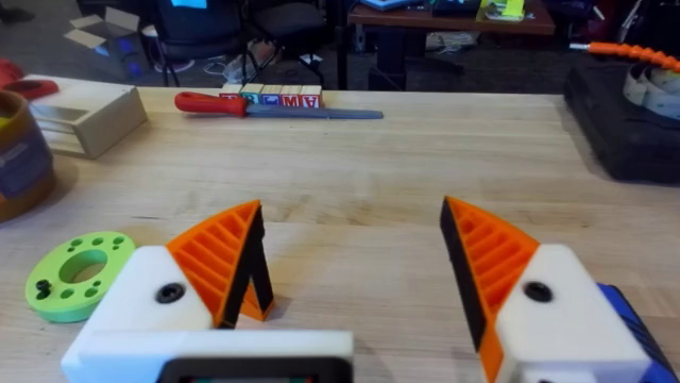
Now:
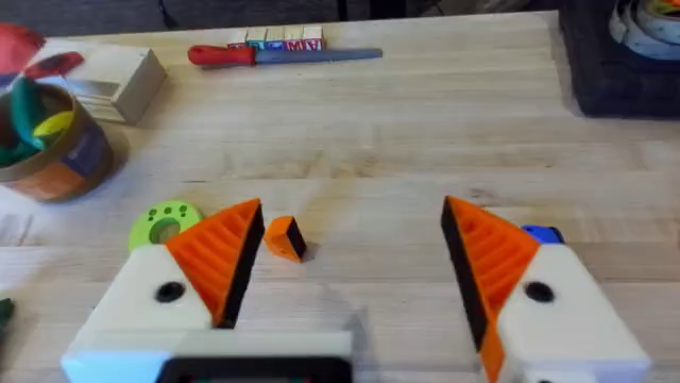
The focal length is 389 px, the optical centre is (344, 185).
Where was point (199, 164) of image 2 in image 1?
[156, 200]
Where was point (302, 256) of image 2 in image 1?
[266, 313]
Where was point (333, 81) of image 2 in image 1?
[328, 134]
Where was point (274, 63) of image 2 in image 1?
[266, 116]
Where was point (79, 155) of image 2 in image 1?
[6, 166]
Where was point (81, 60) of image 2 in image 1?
[56, 90]
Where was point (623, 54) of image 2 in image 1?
[646, 115]
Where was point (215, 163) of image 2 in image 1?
[176, 200]
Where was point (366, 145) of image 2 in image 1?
[361, 193]
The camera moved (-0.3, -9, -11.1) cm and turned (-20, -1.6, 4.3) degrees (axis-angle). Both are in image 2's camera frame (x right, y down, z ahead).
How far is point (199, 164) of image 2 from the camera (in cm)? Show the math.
Same point in image 1: (156, 200)
Lens distortion: small
Without the rotation = (156, 200) rotated by (20, 1.6, -4.3) degrees = (158, 76)
Shift in y = 76 - 164 = -88 px
Pixels from centre = 76 - 185 = -109 px
Depth = (focal length · move down - pixels from centre · move ahead) / shift = (389 · (-9) - (-109) · (-11.1)) / (-88) = (-3501 - 1209.9) / (-88) = -4710.9 / (-88) = 53.5 cm
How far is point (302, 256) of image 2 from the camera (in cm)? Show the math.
Same point in image 1: (266, 313)
Lens distortion: small
Without the rotation = (266, 313) rotated by (20, 1.6, -4.3) degrees = (285, 177)
Shift in y = 177 - 256 = -79 px
Pixels from centre = 177 - 185 = -8 px
Depth = (focal length · move down - pixels from centre · move ahead) / shift = (389 · (-9) - (-8) · (-11.1)) / (-79) = (-3501 - 88.8) / (-79) = -3589.8 / (-79) = 45.4 cm
